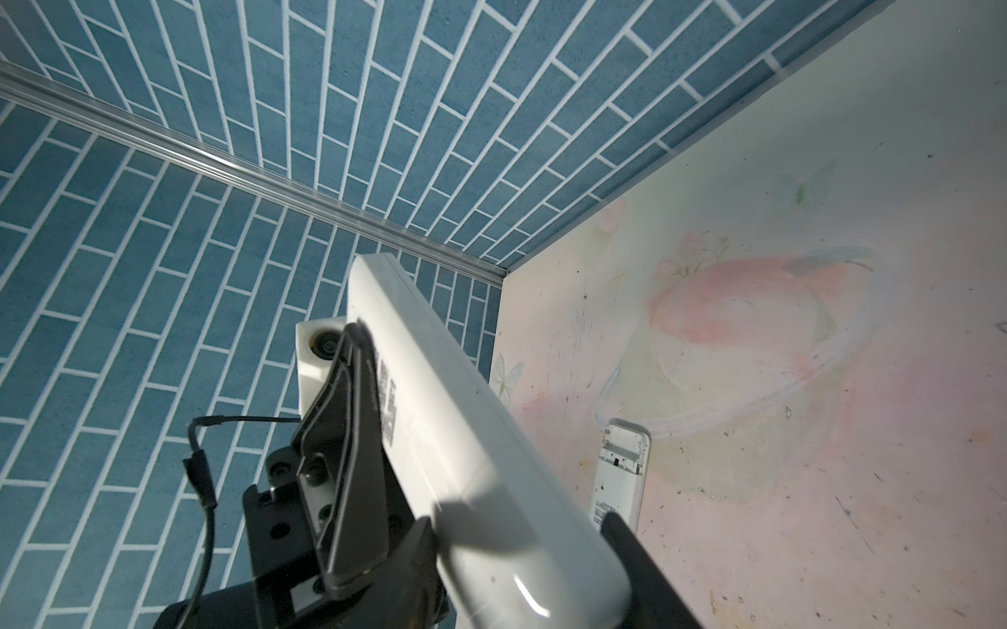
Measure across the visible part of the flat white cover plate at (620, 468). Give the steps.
Actual size: about 4.9 cm
Opposite edges: (596, 471), (644, 479)
Apparent size = sqrt((644 - 596)^2 + (479 - 471)^2) = 49 px
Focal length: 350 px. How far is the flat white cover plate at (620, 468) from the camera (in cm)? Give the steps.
Depth = focal length * actual size / apparent size = 350 * 4.9 / 49 = 35.0 cm
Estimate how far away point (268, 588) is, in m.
0.133
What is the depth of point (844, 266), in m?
0.253
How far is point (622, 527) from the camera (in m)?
0.087
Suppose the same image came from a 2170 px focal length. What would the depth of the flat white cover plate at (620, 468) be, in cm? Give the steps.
Depth = focal length * actual size / apparent size = 2170 * 4.9 / 49 = 217.0 cm
